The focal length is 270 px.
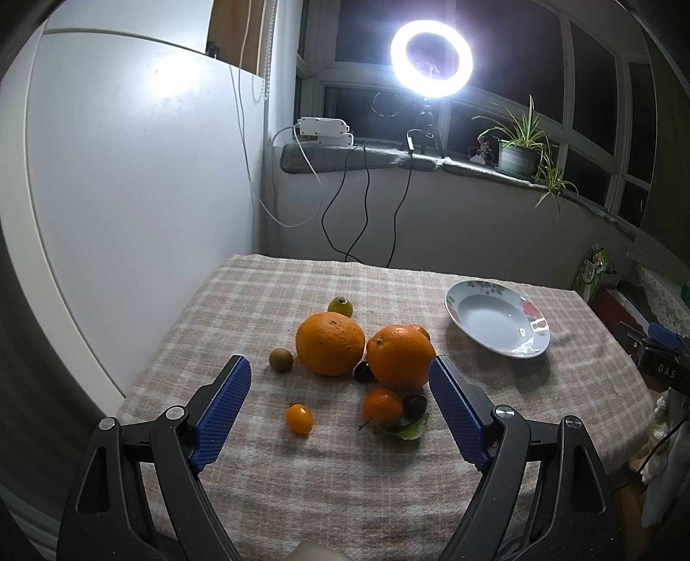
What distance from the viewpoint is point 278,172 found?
66.6 centimetres

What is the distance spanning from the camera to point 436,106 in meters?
1.121

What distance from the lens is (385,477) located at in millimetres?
182

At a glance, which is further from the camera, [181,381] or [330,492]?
[181,381]

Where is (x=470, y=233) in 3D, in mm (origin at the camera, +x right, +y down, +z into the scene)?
(391, -161, 722)

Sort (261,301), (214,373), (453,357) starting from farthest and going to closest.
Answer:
1. (261,301)
2. (453,357)
3. (214,373)

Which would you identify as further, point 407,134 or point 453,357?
point 407,134

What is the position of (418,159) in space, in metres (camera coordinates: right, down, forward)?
(0.206, -0.337, 0.621)

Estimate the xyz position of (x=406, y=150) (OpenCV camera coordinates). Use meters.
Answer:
(0.182, -0.373, 0.645)

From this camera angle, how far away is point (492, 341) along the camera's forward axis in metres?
0.325

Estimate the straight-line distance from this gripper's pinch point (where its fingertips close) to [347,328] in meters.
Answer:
0.144

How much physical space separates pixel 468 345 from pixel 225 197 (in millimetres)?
506

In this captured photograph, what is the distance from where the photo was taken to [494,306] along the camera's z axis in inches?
15.13

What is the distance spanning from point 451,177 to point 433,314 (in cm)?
45.9

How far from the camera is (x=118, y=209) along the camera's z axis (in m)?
0.209

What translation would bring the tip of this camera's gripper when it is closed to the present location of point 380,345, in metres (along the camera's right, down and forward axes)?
(0.038, 0.020, 0.114)

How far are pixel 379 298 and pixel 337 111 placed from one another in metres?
1.277

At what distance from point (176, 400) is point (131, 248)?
18.3cm

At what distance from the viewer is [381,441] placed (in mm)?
213

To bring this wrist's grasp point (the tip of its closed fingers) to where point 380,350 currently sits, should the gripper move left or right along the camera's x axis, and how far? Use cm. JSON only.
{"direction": "right", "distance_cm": 3.7}

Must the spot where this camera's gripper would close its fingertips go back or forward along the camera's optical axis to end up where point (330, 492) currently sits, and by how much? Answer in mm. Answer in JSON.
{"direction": "forward", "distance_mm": 39}

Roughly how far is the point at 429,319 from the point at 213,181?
437 mm

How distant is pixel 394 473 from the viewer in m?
0.185

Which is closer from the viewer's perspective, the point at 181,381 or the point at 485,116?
the point at 181,381

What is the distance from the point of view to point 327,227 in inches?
28.48

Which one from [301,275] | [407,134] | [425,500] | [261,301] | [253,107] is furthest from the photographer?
[407,134]

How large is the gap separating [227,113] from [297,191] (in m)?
0.314
